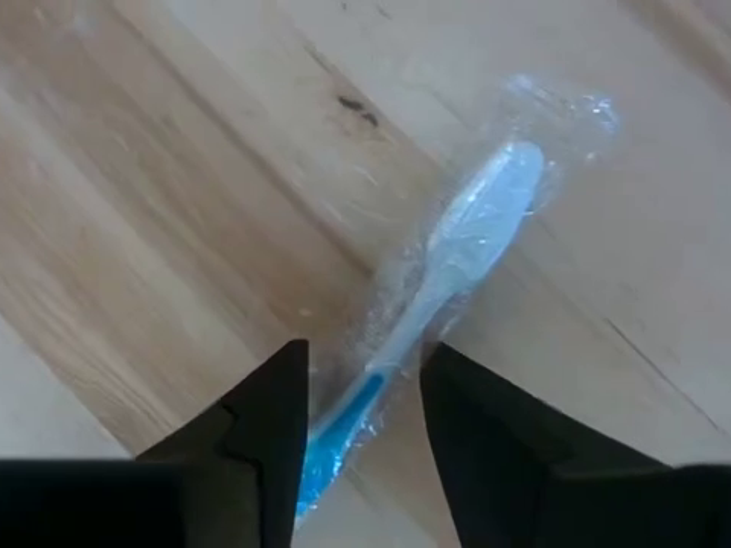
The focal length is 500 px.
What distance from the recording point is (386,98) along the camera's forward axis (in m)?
0.111

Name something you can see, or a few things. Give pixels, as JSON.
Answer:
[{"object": "clear wrapper", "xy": [450, 274]}]

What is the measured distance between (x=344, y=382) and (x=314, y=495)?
30 mm

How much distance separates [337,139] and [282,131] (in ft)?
0.042

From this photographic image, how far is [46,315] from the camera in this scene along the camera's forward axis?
120 millimetres

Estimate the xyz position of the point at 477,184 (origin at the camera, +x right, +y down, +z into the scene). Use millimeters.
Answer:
(24, -20, 112)

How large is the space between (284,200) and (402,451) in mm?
66

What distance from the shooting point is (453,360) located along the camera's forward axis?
0.094m

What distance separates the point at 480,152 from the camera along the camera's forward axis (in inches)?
4.39

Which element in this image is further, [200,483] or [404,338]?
[404,338]

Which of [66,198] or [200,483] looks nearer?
[200,483]

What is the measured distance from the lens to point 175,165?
0.115 metres

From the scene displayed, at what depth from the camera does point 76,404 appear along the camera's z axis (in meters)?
0.122

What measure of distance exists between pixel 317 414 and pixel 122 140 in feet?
0.268

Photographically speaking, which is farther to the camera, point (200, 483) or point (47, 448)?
point (47, 448)

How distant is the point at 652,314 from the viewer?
11.3 centimetres

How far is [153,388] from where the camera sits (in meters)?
0.120

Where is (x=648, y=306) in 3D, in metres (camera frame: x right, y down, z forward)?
(0.061, 0.007, 0.113)
